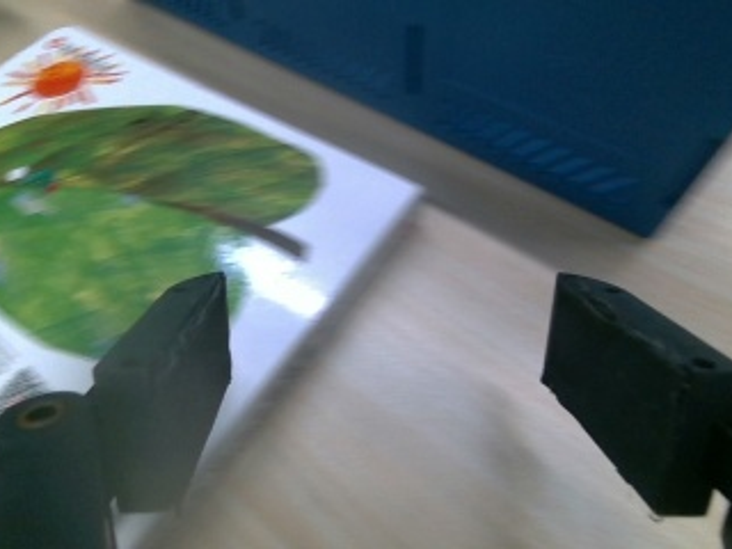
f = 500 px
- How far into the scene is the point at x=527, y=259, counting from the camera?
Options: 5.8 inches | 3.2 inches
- 5.8 inches
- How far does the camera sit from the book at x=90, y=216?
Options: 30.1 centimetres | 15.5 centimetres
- 15.5 centimetres
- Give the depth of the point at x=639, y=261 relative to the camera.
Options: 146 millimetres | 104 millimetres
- 146 millimetres
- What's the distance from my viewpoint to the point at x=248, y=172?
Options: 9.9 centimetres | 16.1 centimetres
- 16.1 centimetres
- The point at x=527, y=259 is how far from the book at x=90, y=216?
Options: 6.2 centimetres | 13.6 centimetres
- 13.6 centimetres
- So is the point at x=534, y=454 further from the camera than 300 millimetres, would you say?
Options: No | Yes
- No
